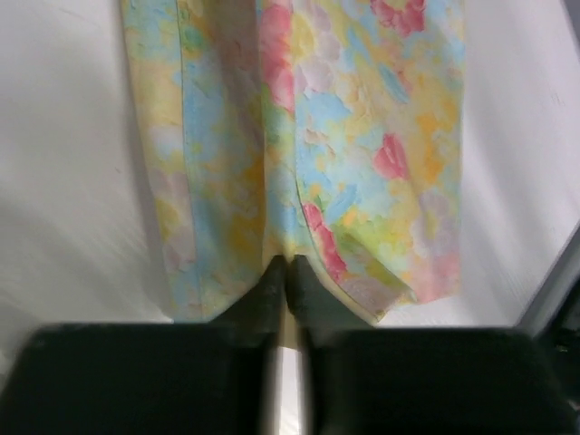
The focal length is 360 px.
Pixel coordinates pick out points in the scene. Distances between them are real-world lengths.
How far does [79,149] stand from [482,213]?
30.0cm

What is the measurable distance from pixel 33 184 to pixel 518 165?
0.371 m

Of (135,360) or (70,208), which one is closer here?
(135,360)

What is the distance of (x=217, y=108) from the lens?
0.179 m

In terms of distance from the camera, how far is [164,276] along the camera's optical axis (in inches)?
7.20

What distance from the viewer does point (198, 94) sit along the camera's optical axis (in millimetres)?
179

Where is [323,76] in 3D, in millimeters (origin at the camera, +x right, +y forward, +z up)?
(19, 203, 80)

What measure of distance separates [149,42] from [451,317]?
0.289 meters

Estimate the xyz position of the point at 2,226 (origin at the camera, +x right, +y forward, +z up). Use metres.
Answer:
(-0.126, 0.152, -0.005)

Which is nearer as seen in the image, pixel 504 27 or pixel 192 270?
pixel 192 270

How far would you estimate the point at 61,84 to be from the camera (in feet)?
0.524

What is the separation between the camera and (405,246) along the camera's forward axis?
0.239m

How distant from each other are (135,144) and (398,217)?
0.164 meters

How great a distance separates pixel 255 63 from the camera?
0.564ft

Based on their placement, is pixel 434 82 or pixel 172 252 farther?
pixel 434 82

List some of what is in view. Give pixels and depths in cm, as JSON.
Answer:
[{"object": "skirt", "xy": [362, 136], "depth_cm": 21.7}]

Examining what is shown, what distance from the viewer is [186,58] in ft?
0.581

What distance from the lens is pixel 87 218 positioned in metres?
0.166
